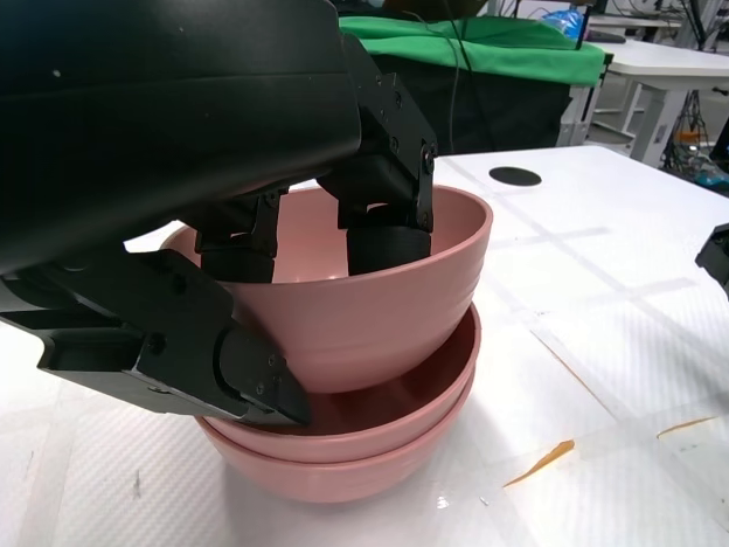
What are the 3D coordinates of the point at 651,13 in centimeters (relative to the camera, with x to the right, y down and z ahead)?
(183.6, -166.7, 291.0)

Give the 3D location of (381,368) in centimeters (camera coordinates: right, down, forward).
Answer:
(0.5, 2.9, 14.2)

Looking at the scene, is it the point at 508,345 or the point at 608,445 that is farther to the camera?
the point at 508,345

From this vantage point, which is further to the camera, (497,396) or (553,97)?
(553,97)

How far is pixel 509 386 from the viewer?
251mm

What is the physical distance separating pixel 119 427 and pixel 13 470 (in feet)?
0.136

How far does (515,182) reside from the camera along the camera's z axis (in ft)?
1.685

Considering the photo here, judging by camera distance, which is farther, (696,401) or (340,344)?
(696,401)

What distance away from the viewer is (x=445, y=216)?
198mm

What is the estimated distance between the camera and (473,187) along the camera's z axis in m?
0.496

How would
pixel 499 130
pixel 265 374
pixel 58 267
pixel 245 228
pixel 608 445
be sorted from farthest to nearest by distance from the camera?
pixel 499 130 > pixel 608 445 > pixel 245 228 > pixel 265 374 > pixel 58 267

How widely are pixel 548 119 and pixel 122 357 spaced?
98.0 cm

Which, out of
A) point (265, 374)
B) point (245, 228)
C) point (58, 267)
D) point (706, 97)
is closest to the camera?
point (58, 267)

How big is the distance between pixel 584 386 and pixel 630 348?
0.053 metres

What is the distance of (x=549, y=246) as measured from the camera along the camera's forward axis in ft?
1.288

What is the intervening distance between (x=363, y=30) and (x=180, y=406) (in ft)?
2.821

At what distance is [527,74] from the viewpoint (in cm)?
83.6

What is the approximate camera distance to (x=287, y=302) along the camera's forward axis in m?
0.120

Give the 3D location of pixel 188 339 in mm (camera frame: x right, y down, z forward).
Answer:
(-35, 13, 92)

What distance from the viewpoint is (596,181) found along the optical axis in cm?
52.9

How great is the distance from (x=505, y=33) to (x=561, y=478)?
93.1cm

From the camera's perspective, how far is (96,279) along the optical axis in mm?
73

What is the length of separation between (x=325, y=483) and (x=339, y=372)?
0.041 metres
